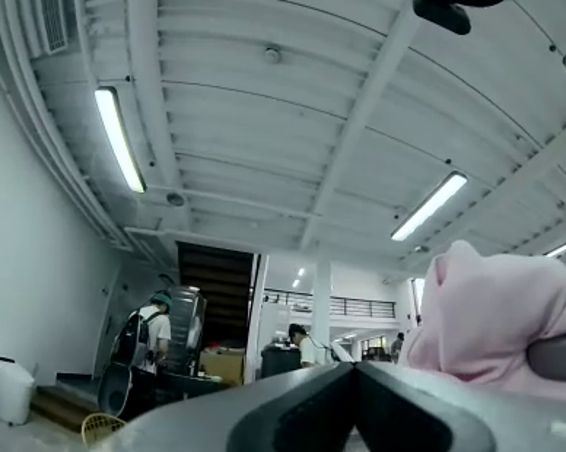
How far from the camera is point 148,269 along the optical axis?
4.24m

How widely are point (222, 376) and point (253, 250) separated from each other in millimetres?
1706

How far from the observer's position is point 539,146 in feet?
3.86

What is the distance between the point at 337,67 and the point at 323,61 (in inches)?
4.24

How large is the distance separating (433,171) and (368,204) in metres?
0.84

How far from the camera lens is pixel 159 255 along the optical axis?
392.5cm

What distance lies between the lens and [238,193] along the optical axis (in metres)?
2.64

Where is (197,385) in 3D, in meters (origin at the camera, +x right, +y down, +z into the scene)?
(-0.913, 1.490, 1.857)

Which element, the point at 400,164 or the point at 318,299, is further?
the point at 318,299

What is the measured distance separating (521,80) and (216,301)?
15.511 ft

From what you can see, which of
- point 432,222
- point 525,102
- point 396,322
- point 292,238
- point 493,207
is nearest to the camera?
point 525,102

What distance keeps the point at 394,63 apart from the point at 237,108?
1224mm

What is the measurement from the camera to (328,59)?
132.3 cm

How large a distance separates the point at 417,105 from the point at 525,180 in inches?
57.91

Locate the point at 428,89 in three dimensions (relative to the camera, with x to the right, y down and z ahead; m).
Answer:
(0.994, -1.061, 1.275)

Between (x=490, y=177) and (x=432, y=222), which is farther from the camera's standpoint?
(x=432, y=222)

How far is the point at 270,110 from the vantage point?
1736 millimetres

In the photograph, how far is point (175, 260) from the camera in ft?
13.19

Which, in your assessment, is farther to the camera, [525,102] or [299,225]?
[299,225]

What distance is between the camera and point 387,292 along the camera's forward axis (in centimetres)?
493.9

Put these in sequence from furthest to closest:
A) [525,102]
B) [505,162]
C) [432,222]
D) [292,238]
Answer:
[292,238], [432,222], [505,162], [525,102]

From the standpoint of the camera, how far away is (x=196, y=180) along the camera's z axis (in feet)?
8.35

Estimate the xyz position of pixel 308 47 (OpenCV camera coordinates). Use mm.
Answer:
(99, -1196, 1287)
